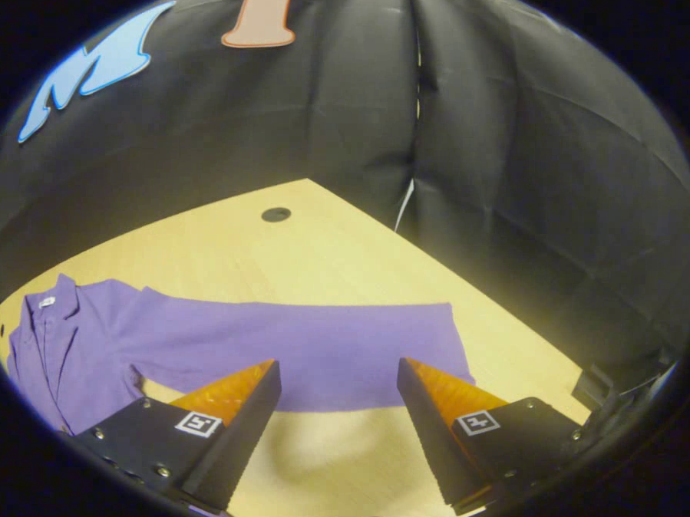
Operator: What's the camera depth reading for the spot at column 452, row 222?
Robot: 560 millimeters
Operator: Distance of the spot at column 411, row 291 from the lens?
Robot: 291 millimeters
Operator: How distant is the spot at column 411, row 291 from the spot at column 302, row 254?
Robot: 158 millimeters
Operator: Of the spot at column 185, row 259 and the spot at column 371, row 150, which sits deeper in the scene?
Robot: The spot at column 371, row 150
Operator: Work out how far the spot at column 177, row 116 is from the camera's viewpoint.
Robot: 298 millimeters
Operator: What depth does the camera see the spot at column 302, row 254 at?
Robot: 337 millimeters
